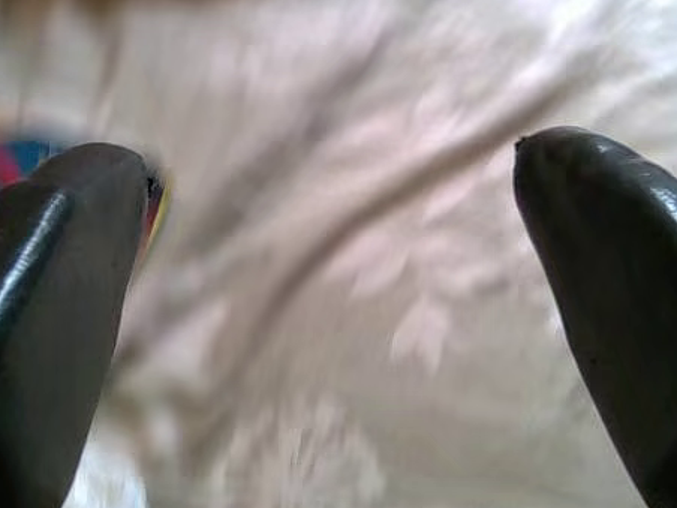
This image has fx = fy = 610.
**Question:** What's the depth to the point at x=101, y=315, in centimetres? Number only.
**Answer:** 8.1

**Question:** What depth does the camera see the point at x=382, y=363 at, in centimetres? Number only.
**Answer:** 24.2

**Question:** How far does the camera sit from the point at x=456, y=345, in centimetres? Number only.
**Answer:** 25.2

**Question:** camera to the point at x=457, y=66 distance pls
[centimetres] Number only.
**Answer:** 33.8

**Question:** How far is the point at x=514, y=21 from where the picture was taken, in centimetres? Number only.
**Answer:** 37.2

